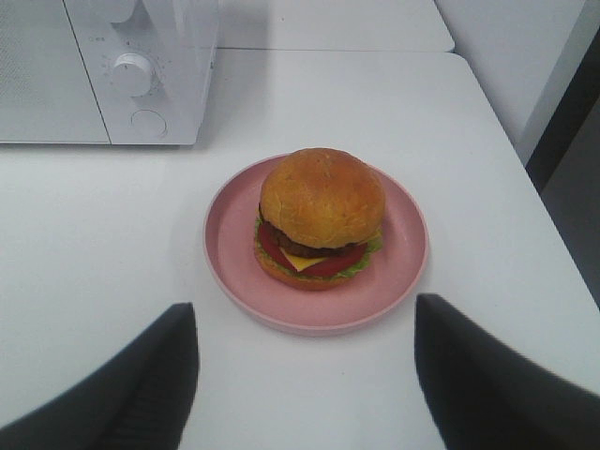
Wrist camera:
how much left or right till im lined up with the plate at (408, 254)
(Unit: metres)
Looks like 0.101 metres to the right.
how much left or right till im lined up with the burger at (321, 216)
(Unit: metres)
Looks like 0.016 metres to the right.
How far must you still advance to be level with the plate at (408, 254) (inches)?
That'd be 11.5 inches.
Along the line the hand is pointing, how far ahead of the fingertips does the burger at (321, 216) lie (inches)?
9.3 inches from the fingertips.
